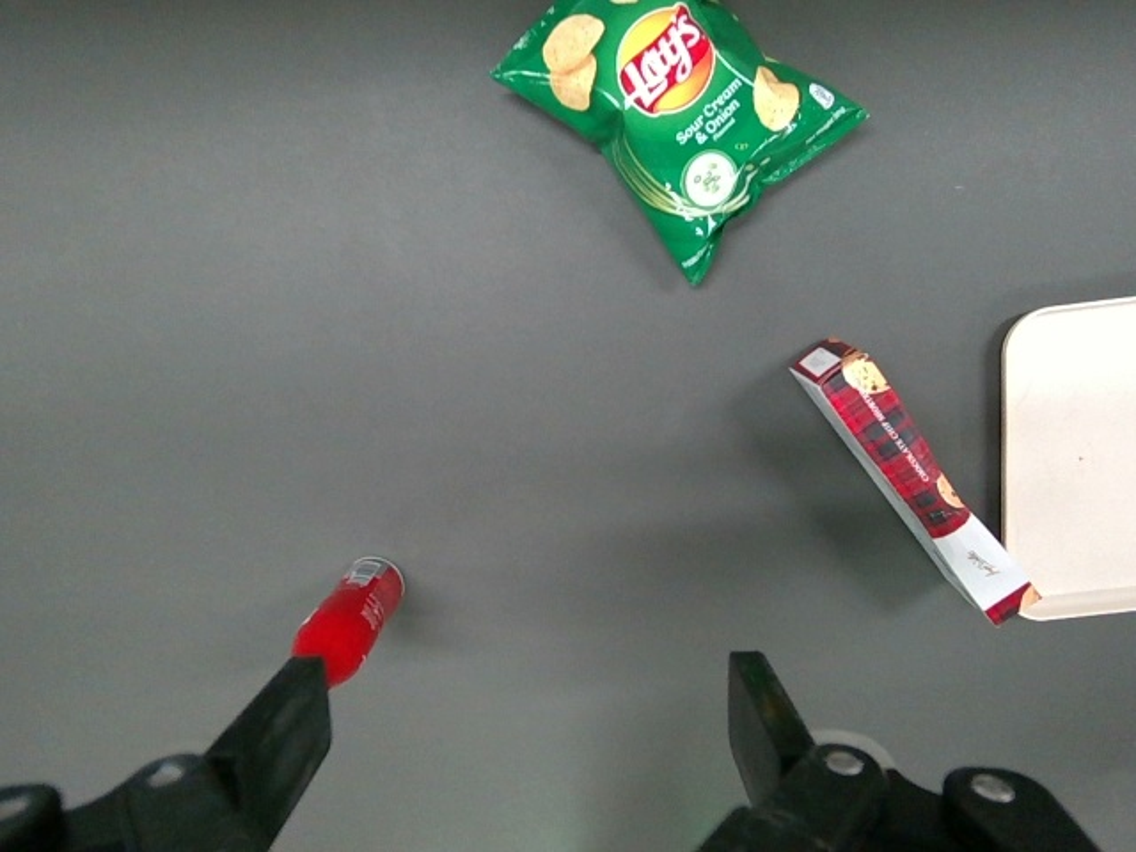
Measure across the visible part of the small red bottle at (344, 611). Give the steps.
Real size ~ 4.8 cm
Opposite edges: (327, 597), (376, 638)
Size in the image = sqrt((376 - 327)**2 + (638 - 597)**2) = 64 px
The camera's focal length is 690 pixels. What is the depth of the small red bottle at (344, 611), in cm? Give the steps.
Depth = focal length * real size / size in the image = 690 * 4.8 / 64 = 51.8 cm
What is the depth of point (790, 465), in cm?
56.9
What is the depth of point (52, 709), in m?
0.62
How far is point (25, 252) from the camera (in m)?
0.54
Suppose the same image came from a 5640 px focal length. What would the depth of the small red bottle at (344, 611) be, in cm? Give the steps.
Depth = focal length * real size / size in the image = 5640 * 4.8 / 64 = 423.0 cm
